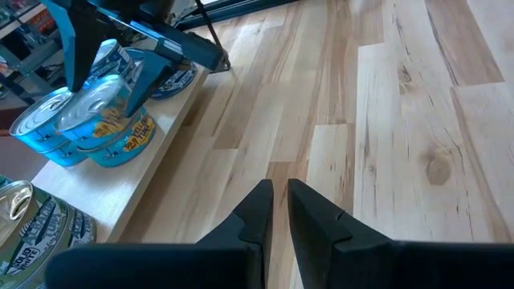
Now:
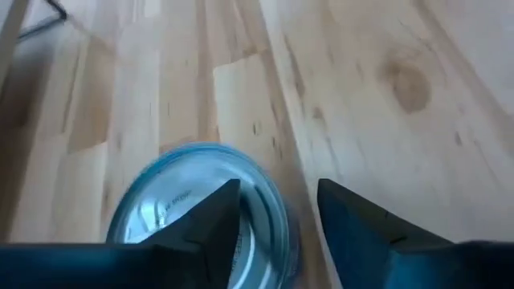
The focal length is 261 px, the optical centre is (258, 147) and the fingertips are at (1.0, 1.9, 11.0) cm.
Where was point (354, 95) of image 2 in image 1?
[399, 165]
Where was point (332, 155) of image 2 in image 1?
[374, 195]
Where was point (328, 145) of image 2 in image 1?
[373, 189]
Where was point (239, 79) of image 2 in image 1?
[330, 135]
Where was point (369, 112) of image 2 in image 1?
[405, 178]
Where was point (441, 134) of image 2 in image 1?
[448, 203]
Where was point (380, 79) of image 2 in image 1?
[419, 161]
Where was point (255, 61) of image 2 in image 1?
[343, 128]
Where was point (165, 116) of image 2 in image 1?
[277, 145]
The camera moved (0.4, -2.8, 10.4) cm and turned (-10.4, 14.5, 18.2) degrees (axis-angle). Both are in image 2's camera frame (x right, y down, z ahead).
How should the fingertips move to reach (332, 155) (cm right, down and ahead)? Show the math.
In image 1: (374, 195)
Lens distortion: small
Without the rotation = (374, 195) rotated by (10.4, -14.5, -18.2) degrees = (303, 120)
Parallax in y = 120 - 155 = -35 px
Pixels from centre = 120 - 147 = -27 px
Depth = (focal length * move down - pixels from centre * move ahead) / parallax = (261 * (-2.8) - (-27) * 10.4) / (-35) = (-730.8 - (-280.8)) / (-35) = -450 / (-35) = 12.9 cm
Right of the camera = (x - centre x) * depth / focal length = (332 - 258) * 12.9 / 261 = 3.7 cm
Down from the camera = (y - centre y) * depth / focal length = (155 - 147) * 12.9 / 261 = 0.4 cm
From the fingertips = (right, down, depth) - fingertips = (3.7, 0.4, 12.9) - (1.0, 1.9, 11.0) = (2.7, -1.5, 1.9) cm
Is that point where the fingertips would close? no
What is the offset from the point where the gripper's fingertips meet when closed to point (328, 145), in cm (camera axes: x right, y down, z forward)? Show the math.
In image 1: (373, 189)
Lens distortion: small
Without the rotation = (373, 189) rotated by (10.4, -14.5, -18.2) degrees = (301, 115)
Parallax in y = 115 - 145 = -30 px
Pixels from centre = 115 - 147 = -32 px
Depth = (focal length * move down - pixels from centre * move ahead) / parallax = (261 * (-2.8) - (-32) * 10.4) / (-30) = (-730.8 - (-332.8)) / (-30) = -398 / (-30) = 13.3 cm
Right of the camera = (x - centre x) * depth / focal length = (328 - 258) * 13.3 / 261 = 3.6 cm
Down from the camera = (y - centre y) * depth / focal length = (145 - 147) * 13.3 / 261 = -0.1 cm
From the fingertips = (right, down, depth) - fingertips = (3.6, -0.1, 13.3) - (1.0, 1.9, 11.0) = (2.6, -2.0, 2.3) cm
Is that point where the fingertips would close? no
